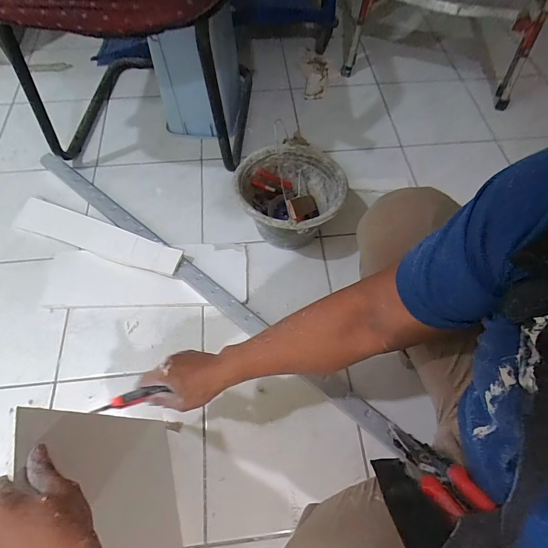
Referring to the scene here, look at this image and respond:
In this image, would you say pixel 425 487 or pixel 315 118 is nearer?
pixel 425 487

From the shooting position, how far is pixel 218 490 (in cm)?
60.9

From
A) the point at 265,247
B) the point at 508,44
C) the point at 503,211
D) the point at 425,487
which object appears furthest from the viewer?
the point at 508,44

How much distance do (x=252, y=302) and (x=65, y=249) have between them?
470 millimetres

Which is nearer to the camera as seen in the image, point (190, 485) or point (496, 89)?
point (190, 485)

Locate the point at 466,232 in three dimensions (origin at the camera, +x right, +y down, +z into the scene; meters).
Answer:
(0.160, -0.035, 0.282)

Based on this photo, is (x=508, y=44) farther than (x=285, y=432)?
Yes

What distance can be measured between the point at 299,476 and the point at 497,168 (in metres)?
1.038

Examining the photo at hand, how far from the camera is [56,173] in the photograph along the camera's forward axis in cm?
90.0

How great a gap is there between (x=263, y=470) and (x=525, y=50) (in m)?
1.395

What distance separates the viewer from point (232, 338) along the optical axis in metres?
0.729

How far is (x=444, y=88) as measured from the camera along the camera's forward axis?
3.856 feet

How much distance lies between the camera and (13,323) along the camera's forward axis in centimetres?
74.1

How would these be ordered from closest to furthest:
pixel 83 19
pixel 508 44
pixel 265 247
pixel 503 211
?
1. pixel 503 211
2. pixel 83 19
3. pixel 265 247
4. pixel 508 44

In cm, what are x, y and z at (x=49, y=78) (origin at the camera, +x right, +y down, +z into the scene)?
(-68.7, -59.9, 103.3)

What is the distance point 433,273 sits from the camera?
1.025 ft

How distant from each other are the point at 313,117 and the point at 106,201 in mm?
727

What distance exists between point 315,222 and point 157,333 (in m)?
0.415

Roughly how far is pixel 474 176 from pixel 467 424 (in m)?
0.922

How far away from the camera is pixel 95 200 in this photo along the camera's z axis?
86.4 centimetres

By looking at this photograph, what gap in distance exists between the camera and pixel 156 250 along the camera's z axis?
31.34 inches

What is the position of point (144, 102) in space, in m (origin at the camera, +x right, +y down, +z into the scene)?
(-0.408, -0.541, 1.064)

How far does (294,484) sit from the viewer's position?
612 millimetres
